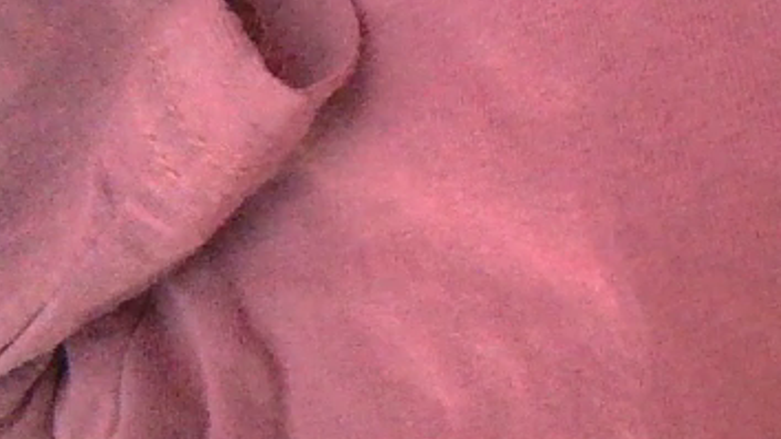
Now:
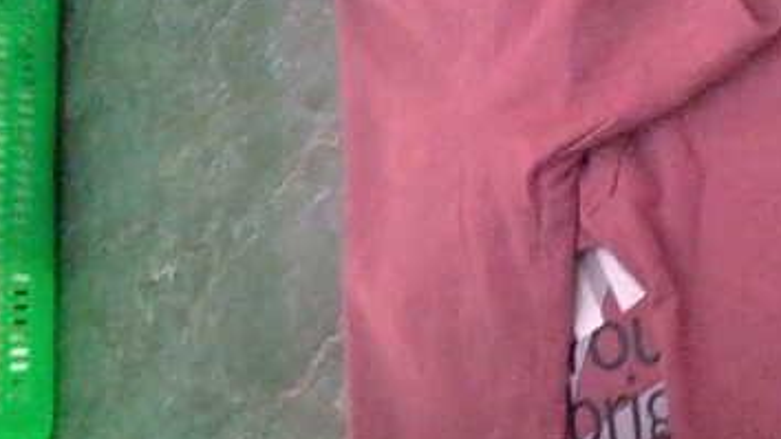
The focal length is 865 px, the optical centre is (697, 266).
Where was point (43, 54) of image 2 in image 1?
out of view
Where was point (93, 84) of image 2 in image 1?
out of view
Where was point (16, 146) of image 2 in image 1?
out of view
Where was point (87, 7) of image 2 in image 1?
out of view
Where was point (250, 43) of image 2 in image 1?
out of view
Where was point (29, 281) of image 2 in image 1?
out of view
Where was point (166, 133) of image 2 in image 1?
out of view
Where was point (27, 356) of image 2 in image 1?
out of view
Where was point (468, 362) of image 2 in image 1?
out of view
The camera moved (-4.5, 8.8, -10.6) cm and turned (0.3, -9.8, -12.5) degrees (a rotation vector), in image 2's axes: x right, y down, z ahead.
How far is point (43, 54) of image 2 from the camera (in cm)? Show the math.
Match in image 1: out of view, so can't triangulate
Depth by eye ≈ 44.5 cm
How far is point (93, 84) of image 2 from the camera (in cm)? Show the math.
Match in image 1: out of view, so can't triangulate
Depth by eye ≈ 43.8 cm
